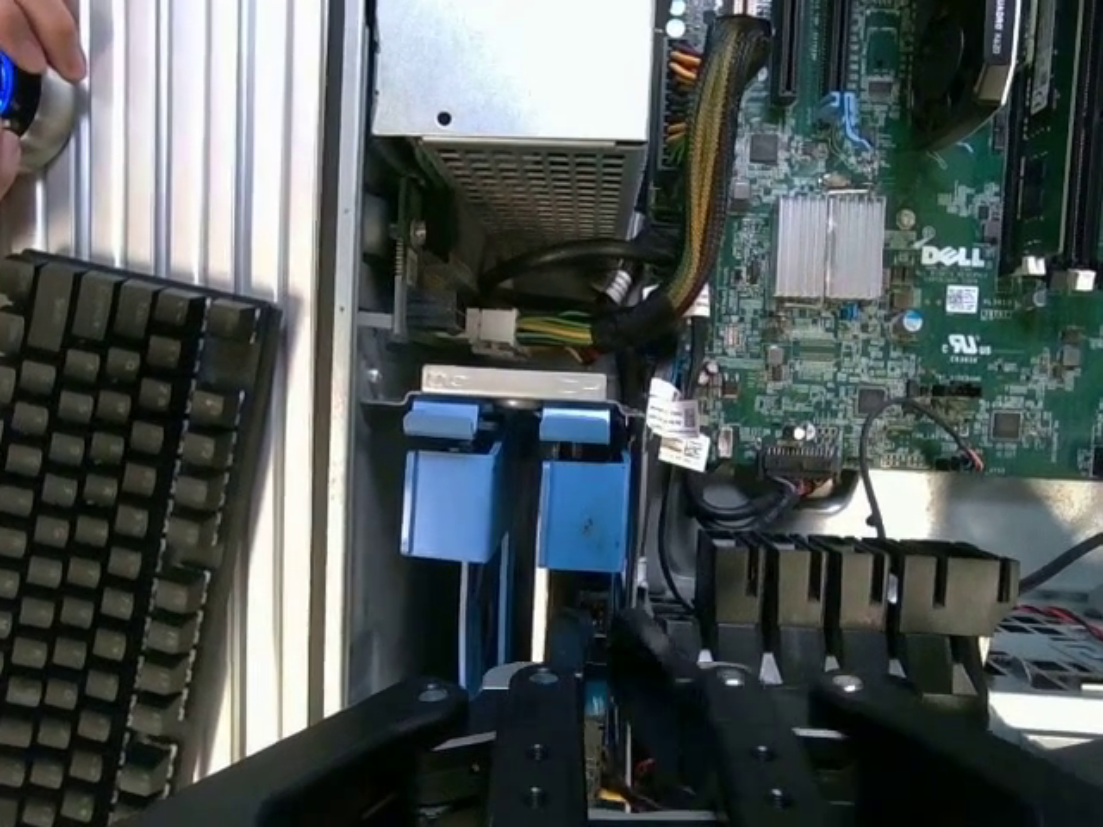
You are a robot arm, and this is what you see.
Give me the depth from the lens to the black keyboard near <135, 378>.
0.299 m or so.
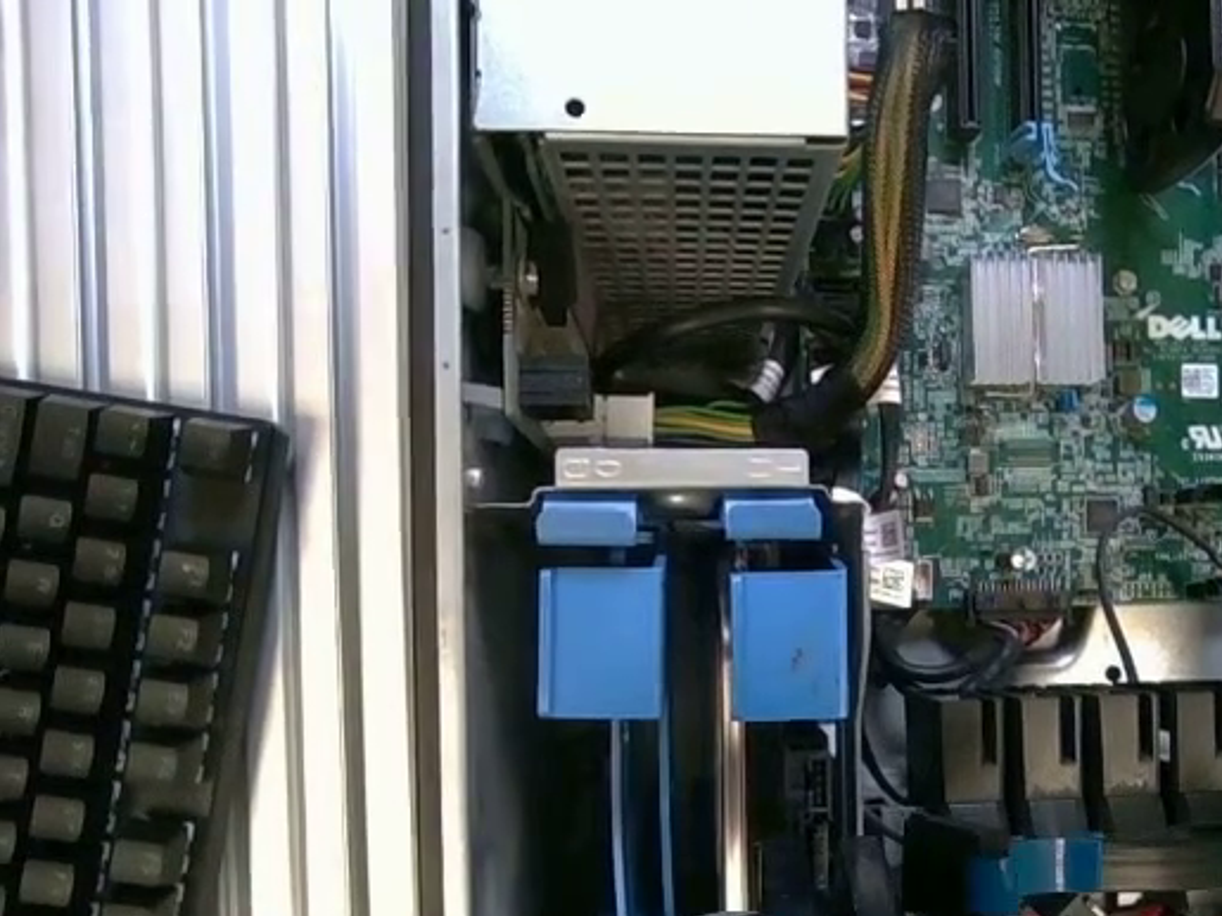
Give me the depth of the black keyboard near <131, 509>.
0.277 m or so.
